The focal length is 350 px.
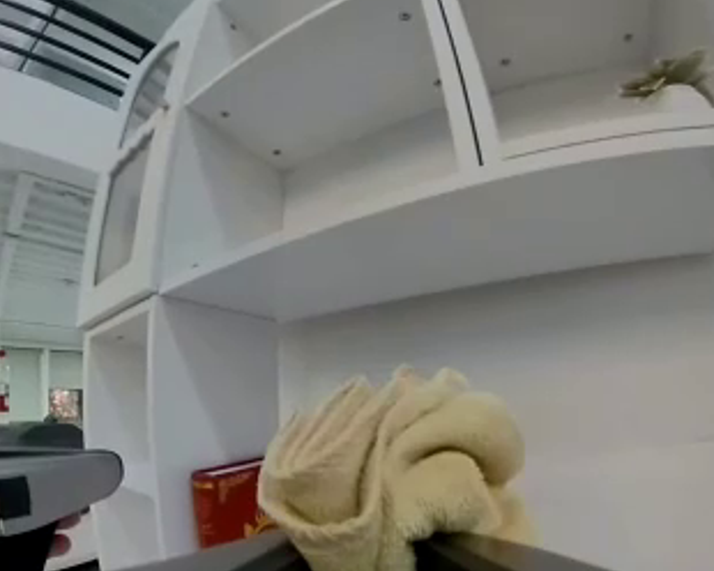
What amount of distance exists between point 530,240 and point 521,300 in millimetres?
144

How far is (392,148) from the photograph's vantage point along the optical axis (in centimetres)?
59.3

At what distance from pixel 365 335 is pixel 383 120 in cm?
36.9

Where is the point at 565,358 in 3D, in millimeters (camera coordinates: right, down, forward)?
(266, 84, 391)

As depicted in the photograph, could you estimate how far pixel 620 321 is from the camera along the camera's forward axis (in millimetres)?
366

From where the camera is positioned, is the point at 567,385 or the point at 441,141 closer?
the point at 567,385

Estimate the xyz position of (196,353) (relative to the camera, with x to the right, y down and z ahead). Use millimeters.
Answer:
(-220, 86, 449)

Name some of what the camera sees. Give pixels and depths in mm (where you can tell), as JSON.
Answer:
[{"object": "small plant", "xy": [666, 81]}, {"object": "cloth", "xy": [390, 473], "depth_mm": 90}]

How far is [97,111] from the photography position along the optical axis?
173.9 centimetres

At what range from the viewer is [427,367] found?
1.607 ft

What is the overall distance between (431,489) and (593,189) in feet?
0.83

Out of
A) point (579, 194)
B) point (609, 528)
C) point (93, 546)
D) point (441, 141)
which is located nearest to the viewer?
point (579, 194)

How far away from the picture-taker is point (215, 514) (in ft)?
1.14

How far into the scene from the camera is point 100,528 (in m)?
0.43

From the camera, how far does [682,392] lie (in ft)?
0.99

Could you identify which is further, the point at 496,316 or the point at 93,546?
the point at 93,546

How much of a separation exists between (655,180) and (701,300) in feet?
0.80

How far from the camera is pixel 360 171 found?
2.021 feet
